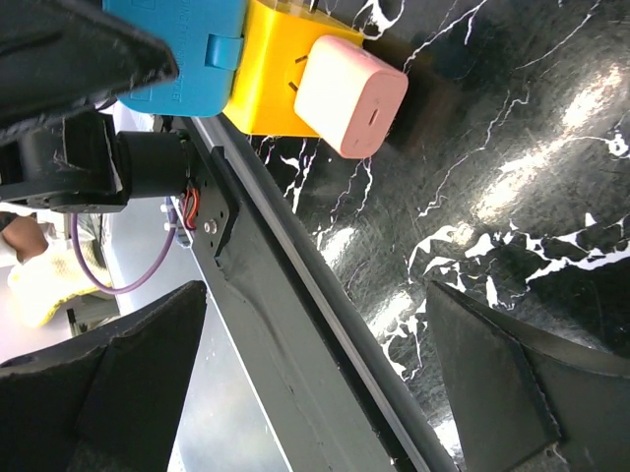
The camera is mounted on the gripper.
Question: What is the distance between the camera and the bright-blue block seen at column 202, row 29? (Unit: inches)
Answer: 5.9 in.

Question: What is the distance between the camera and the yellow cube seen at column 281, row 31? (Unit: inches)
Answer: 6.1 in.

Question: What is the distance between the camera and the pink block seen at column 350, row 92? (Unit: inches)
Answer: 6.2 in.

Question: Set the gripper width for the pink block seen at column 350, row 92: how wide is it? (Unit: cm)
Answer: 4.4 cm.

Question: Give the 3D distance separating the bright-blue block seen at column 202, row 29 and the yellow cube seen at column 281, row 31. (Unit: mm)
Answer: 31 mm.

